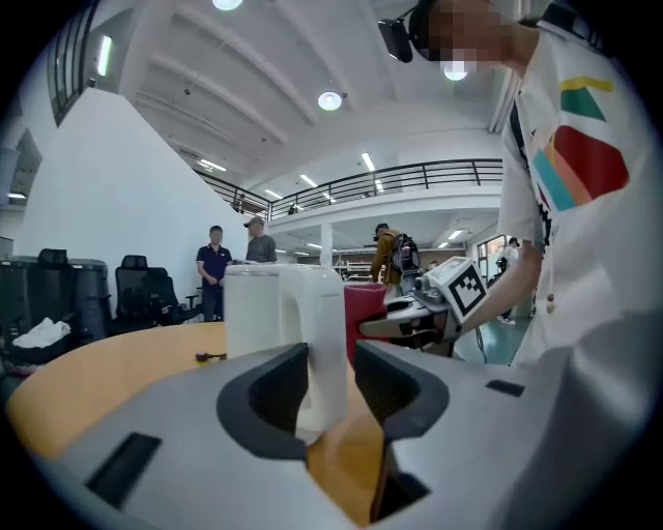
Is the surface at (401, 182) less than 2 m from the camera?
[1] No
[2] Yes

1

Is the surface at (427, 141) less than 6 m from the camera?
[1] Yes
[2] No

1

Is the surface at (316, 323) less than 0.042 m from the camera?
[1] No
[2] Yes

1

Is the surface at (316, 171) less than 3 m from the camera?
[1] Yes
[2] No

2

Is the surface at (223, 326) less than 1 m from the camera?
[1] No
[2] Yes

2

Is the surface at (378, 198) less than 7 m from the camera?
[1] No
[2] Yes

2

